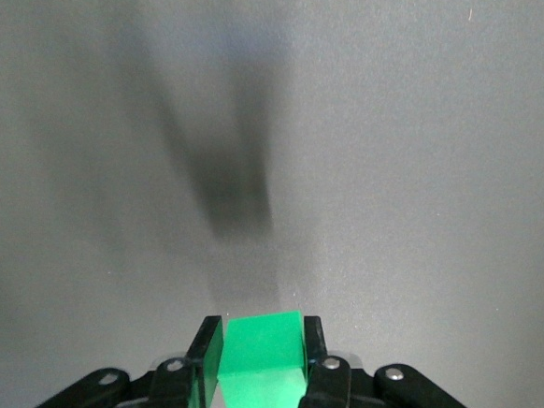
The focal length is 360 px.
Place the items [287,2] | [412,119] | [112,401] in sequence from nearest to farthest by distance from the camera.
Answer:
[112,401] → [287,2] → [412,119]

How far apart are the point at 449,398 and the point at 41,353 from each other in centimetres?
27.1

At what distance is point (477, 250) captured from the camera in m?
0.220

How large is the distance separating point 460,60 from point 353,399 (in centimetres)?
16.0

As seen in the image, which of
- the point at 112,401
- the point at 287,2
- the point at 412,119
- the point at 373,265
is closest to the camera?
the point at 112,401

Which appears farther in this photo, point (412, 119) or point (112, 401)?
point (412, 119)

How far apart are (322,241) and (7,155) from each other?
0.177 m

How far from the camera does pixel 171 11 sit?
6.53 inches

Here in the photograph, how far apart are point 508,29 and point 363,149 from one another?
86mm

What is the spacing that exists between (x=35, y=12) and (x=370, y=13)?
0.150 m

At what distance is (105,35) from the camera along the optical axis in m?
0.170

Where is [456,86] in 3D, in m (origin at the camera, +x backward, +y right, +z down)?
(-0.179, 0.092, -0.059)

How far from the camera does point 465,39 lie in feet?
0.555

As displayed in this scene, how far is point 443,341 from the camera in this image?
9.99 inches

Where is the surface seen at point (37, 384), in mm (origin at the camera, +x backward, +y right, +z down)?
(-270, -174, 134)

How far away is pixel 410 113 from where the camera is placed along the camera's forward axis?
185mm

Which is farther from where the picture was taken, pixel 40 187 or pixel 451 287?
pixel 451 287

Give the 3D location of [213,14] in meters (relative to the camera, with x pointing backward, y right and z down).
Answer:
(-0.166, -0.026, -0.085)

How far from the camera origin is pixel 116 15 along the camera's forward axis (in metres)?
0.167

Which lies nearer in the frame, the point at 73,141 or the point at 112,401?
the point at 112,401

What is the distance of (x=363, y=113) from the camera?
0.185m

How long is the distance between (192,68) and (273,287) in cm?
13.7

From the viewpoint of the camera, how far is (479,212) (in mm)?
209
